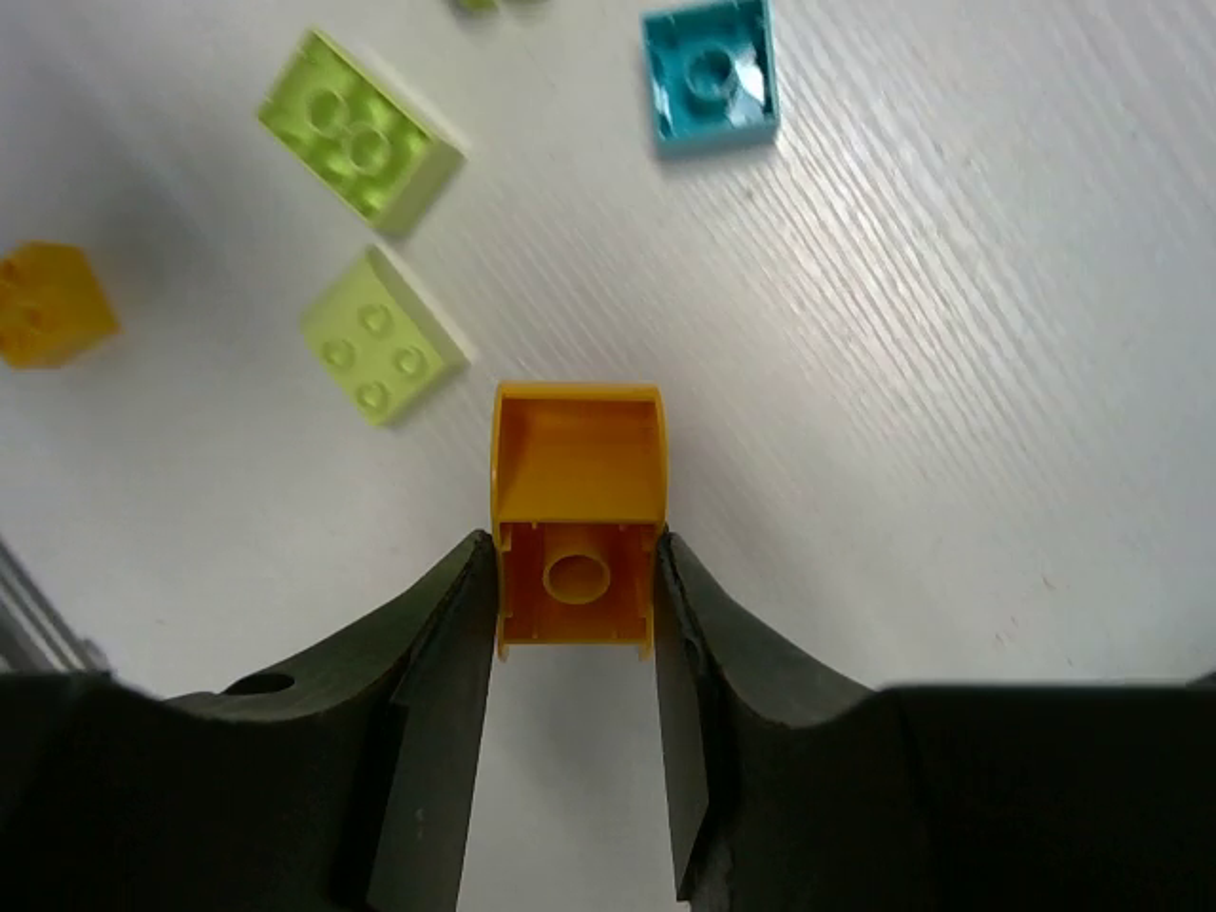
(1) what's the real distance the yellow lego at (52, 299) to the small lime brick at (373, 333)
Answer in a sentence.
Solution: The vector from the yellow lego at (52, 299) to the small lime brick at (373, 333) has a length of 114 mm.
(2) How wide is the longer lime brick at (369, 147) where the fingers would close on it? Answer in a sentence.
Solution: The width of the longer lime brick at (369, 147) is 32 mm.
(3) 20 mm: is the small lime brick at (373, 333) wider than that?
Solution: Yes.
